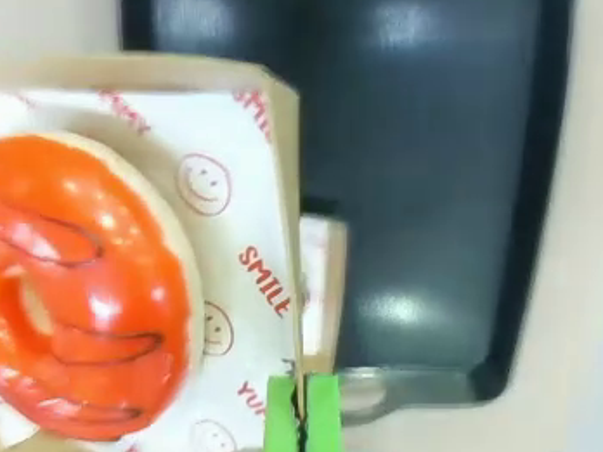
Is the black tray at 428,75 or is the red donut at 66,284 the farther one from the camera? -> The black tray is more distant.
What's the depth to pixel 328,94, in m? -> Roughly 0.411m from the viewpoint.
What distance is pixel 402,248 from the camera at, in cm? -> 45.9cm, roughly.
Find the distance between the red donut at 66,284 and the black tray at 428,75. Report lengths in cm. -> It comes to 31.6cm.
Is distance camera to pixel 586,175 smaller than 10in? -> No
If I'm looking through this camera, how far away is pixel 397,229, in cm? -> The camera is 45.3cm from pixel 397,229.
